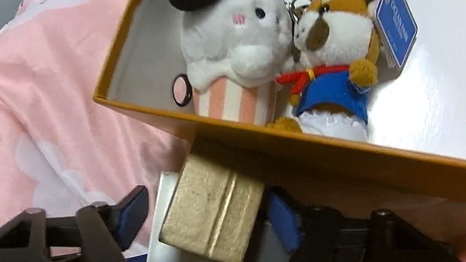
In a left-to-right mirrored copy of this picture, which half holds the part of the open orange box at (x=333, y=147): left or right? left
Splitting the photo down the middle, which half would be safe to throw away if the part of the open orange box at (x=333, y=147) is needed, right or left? left
